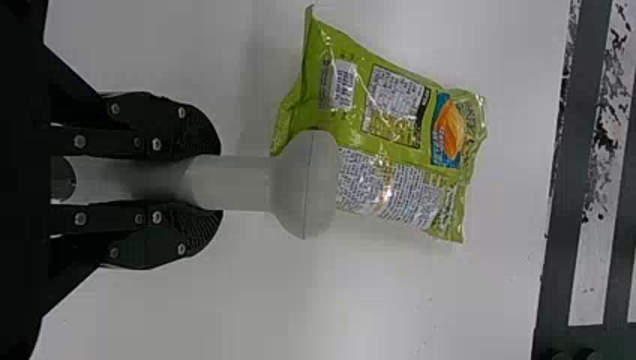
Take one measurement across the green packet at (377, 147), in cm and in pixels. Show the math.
Actual size ≈ 13.5 cm
Edge pixels: (359, 213), (401, 67)
Apparent size = sqrt((401 - 359)^2 + (213 - 67)^2) = 152 px
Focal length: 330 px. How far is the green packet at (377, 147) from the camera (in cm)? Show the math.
Distance = focal length * actual size / apparent size = 330 * 13.5 / 152 = 29.3 cm
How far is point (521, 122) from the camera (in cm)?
44.7
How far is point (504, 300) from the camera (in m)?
0.44
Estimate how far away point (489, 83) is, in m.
0.42
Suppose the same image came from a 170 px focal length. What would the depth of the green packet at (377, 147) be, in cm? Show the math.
Distance = focal length * actual size / apparent size = 170 * 13.5 / 152 = 15.1 cm
